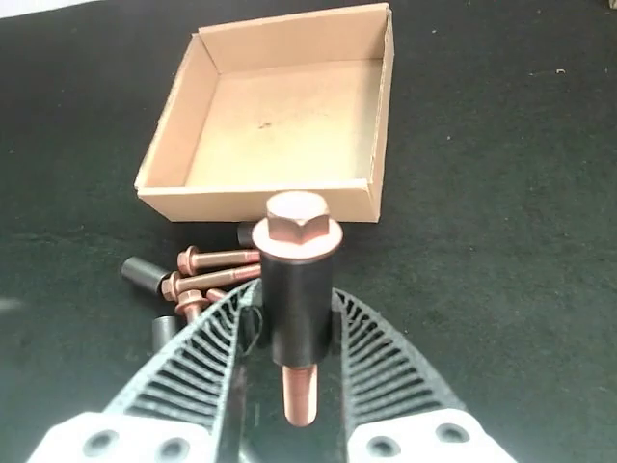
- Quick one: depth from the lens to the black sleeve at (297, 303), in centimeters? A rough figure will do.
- I'd say 11 cm.
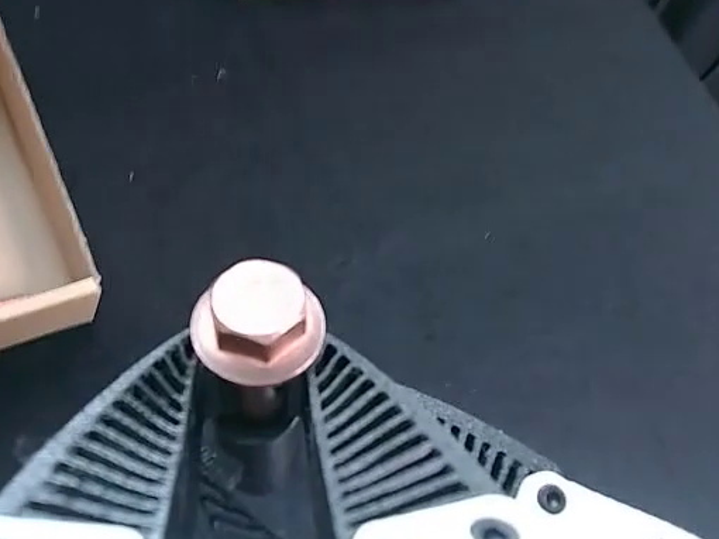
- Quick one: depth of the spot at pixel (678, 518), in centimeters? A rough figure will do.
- I'd say 36 cm.
